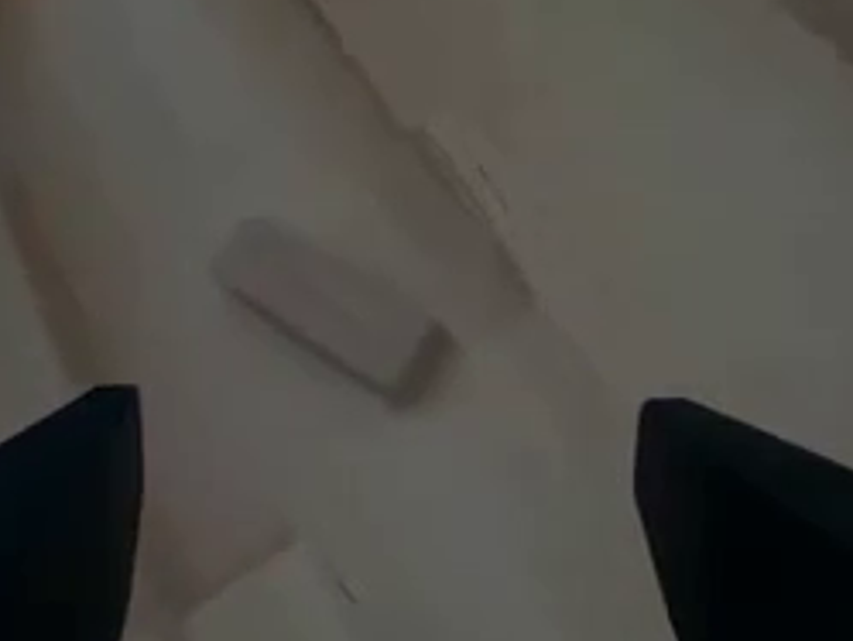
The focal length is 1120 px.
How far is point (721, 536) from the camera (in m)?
0.09
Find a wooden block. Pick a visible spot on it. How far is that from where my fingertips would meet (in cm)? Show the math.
Where the fingertips would meet: at (404, 427), depth ≈ 10.9 cm
Wooden block: at (330, 303), depth ≈ 32.9 cm
Forward = object depth − fingertip depth = 32.9 − 10.9 = 22.0 cm
Right of the fingertips ≈ 0.0 cm
Down from the fingertips ≈ 0.1 cm
Straight-line distance = √(forward² + right² + down²) = √(22.0² + 0.0² + 0.1²) = 22.0 cm
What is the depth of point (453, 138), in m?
0.35
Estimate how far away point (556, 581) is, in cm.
28.2
